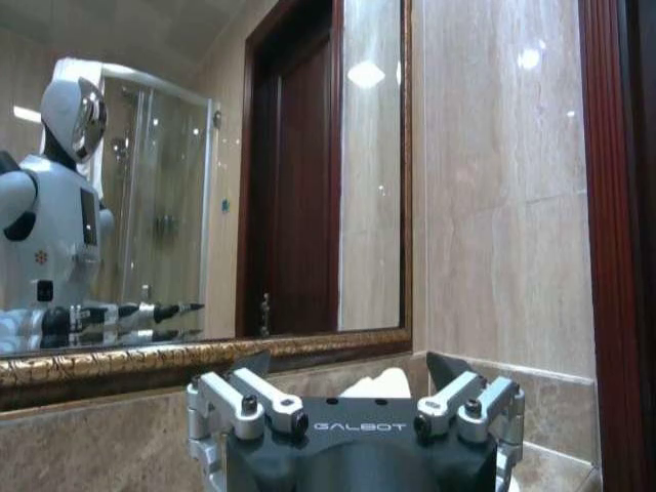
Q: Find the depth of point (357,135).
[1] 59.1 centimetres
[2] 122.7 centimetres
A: [2] 122.7 centimetres
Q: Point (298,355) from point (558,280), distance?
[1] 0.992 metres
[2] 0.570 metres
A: [2] 0.570 metres
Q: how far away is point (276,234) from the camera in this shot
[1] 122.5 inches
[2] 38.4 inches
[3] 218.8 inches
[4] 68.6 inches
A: [4] 68.6 inches
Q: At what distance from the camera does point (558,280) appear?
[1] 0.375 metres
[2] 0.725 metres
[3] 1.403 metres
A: [2] 0.725 metres
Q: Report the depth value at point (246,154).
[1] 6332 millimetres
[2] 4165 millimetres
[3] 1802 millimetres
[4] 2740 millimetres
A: [3] 1802 millimetres
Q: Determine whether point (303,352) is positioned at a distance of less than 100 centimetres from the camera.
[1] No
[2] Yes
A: [2] Yes
